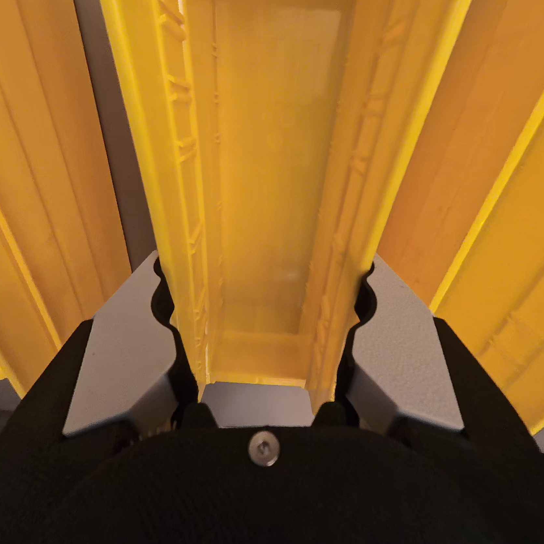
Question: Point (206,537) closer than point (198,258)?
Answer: yes

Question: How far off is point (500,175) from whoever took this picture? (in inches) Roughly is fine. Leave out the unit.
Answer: 4

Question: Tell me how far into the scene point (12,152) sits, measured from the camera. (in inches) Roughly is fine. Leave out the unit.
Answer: 4

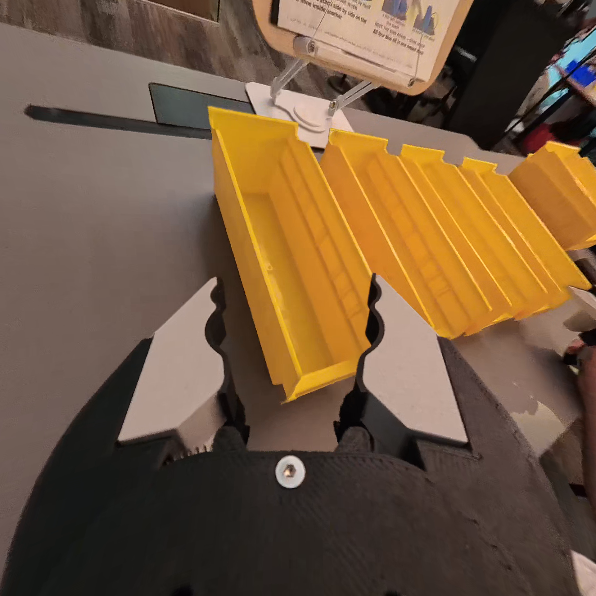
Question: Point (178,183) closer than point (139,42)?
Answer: yes

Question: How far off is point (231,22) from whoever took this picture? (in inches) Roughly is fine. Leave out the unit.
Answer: 83

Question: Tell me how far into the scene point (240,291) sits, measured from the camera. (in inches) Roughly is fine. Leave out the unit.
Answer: 12

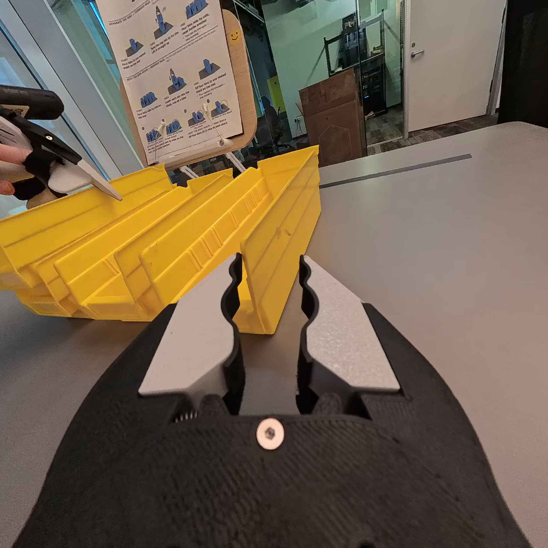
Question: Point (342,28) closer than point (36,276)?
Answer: no

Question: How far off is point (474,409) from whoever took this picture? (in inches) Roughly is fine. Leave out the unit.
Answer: 5

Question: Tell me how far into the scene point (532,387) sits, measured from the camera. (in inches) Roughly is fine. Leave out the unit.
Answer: 5

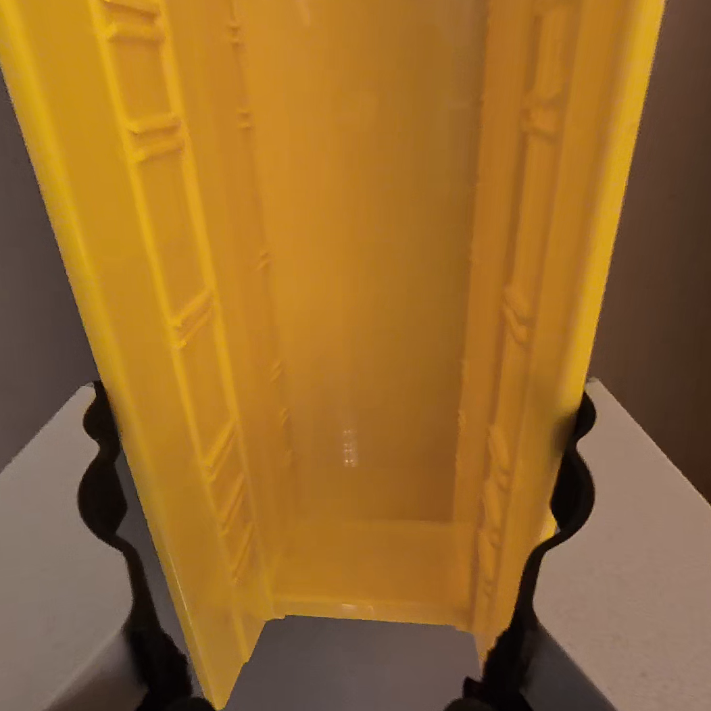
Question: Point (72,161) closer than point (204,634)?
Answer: yes

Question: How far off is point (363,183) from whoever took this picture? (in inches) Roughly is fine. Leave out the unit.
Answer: 8

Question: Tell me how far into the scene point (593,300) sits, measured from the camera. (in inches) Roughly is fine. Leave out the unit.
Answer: 4

